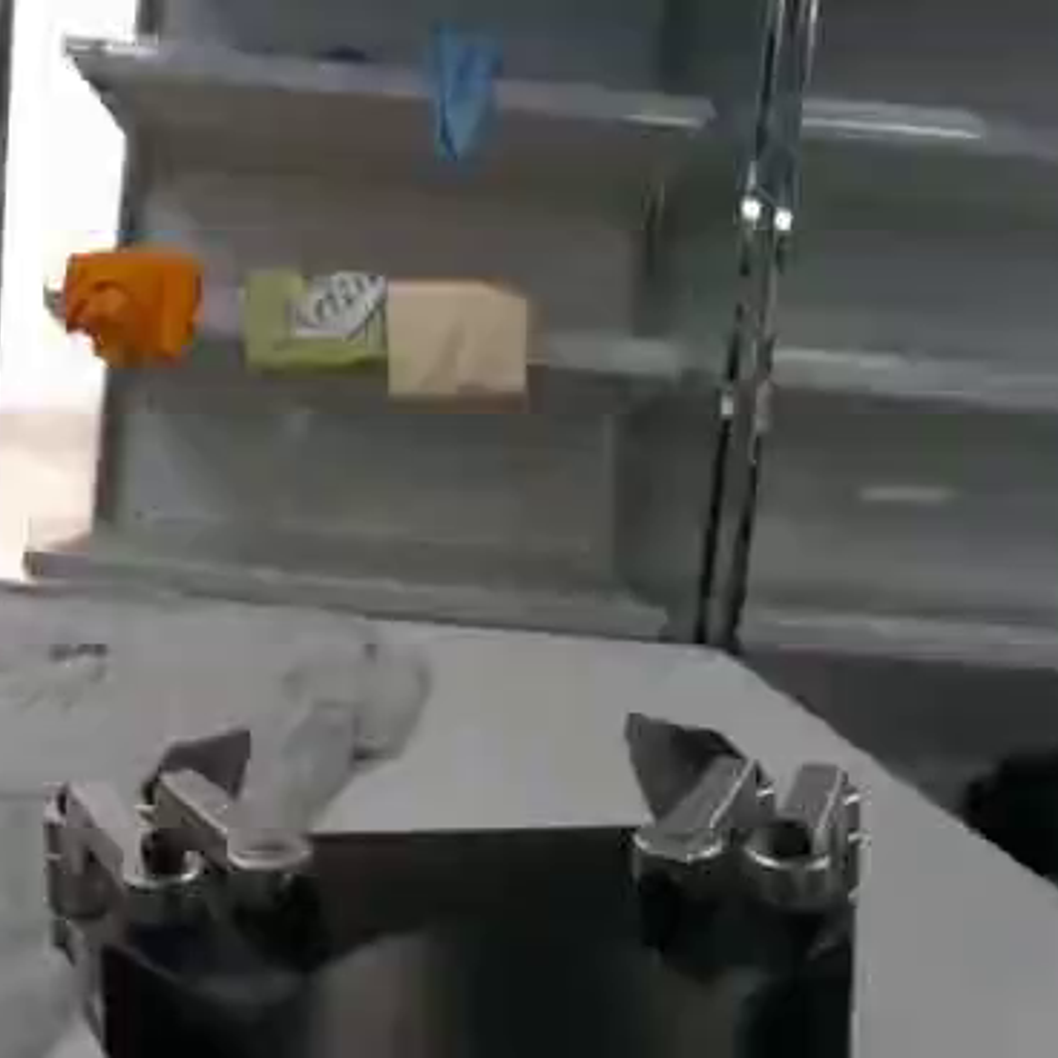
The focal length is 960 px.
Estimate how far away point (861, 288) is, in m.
1.556
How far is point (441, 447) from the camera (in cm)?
166.5
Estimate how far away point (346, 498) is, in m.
1.680
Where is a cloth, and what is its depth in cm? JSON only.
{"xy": [458, 326], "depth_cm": 128.6}
